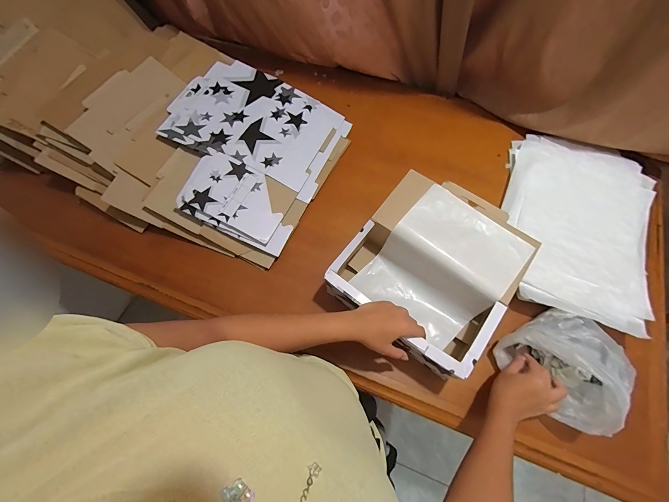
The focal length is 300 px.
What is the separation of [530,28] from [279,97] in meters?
0.567

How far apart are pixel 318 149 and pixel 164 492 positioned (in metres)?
0.697

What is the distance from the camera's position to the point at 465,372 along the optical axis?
1.515ft

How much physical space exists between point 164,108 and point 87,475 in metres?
0.819

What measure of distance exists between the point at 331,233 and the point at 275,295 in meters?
0.185

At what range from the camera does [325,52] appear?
816 mm

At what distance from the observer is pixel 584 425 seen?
47.0 cm

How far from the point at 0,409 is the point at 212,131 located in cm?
66.5

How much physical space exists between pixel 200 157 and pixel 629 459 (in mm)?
984

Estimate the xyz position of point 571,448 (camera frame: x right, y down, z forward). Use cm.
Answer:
(40.2, 33.6, 50.5)

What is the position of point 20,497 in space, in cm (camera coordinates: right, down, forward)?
(-14.0, 10.9, 13.2)

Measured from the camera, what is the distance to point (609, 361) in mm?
484

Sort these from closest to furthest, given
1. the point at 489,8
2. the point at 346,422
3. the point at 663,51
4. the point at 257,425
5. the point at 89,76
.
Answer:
the point at 257,425
the point at 346,422
the point at 663,51
the point at 489,8
the point at 89,76

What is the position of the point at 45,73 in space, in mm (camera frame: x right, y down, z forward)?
(-660, -407, 678)

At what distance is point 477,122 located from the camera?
2.578 feet

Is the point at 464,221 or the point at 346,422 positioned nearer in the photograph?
the point at 346,422

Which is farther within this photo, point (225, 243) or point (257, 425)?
point (225, 243)

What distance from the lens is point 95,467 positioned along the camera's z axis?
5.84 inches

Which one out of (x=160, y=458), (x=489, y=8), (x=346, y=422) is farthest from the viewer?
(x=489, y=8)

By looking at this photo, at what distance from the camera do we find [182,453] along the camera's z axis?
0.170 m

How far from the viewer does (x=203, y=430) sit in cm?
18.4

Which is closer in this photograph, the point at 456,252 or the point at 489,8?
the point at 456,252

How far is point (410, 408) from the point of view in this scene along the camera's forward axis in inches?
21.10
